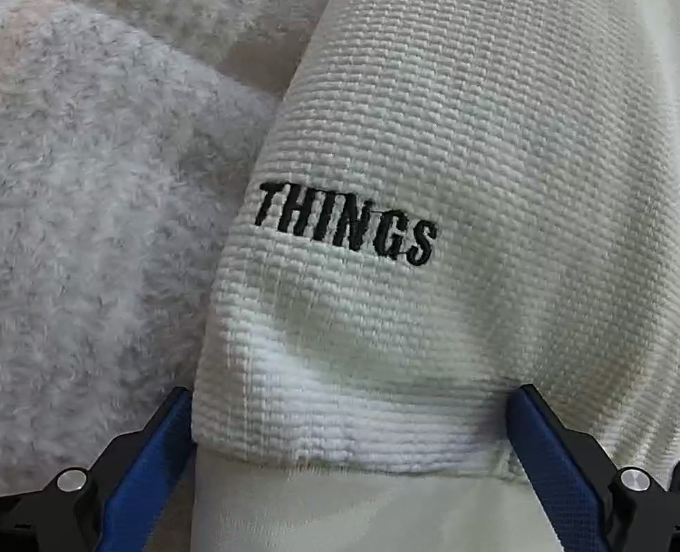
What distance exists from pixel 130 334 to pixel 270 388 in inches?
2.15

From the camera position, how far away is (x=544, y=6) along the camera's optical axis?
10.4 cm

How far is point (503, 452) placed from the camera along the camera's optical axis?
12.9 cm

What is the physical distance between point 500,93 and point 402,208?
4.4cm

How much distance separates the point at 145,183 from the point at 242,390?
0.072 metres

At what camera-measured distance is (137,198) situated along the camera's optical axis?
0.397 ft

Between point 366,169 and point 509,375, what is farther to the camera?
point 509,375

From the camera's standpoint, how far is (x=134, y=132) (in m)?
0.119

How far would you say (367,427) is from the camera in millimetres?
110

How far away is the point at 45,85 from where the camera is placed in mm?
100

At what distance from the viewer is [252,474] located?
106 mm

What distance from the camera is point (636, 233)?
115 millimetres

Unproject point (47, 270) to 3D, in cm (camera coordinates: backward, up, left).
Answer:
(-10.5, 0.2, 8.6)

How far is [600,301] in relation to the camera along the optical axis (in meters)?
0.118

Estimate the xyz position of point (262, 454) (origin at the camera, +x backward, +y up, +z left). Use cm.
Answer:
(-10.1, -4.5, 2.0)

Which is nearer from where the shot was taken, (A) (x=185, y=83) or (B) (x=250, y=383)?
(B) (x=250, y=383)

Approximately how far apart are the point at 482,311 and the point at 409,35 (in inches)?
3.14

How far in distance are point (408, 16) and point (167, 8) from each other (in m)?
0.084

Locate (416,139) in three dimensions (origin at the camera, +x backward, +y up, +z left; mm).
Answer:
(-100, 34, -19)

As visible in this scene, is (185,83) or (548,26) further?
(185,83)
